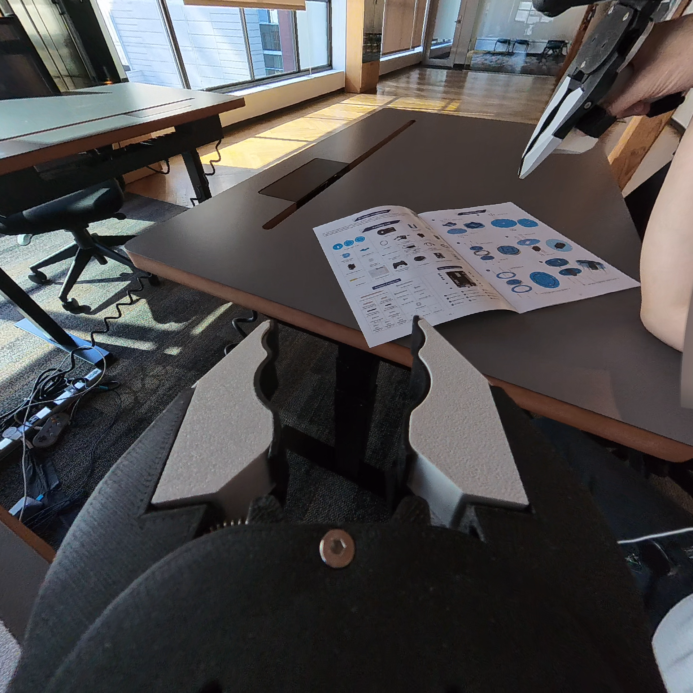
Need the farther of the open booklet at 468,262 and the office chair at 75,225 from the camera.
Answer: the office chair
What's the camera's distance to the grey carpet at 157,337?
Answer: about 137.2 centimeters
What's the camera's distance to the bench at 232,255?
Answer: about 44.2 centimeters
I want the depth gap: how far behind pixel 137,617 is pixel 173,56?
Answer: about 307.0 centimeters
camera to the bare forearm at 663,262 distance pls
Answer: about 30.8 centimeters
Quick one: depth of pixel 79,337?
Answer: about 136.7 centimeters
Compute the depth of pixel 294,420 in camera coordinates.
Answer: about 110.1 centimeters
